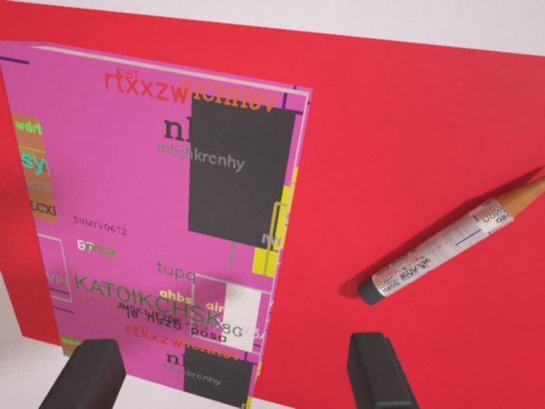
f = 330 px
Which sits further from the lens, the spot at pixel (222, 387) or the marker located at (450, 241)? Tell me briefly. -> It's the spot at pixel (222, 387).
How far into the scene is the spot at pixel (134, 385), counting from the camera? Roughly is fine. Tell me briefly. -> It's about 12 inches away.
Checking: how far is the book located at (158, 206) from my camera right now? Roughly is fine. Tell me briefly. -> It's 7 inches away.
